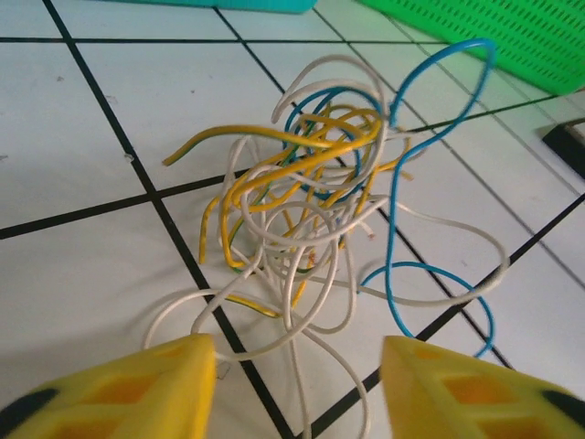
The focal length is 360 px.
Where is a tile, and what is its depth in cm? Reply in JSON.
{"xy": [92, 18], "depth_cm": 18.9}
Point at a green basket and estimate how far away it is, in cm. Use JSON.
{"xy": [537, 34], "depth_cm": 34.6}
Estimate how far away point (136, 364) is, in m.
0.074
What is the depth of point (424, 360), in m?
0.076
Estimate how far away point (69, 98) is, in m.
0.153
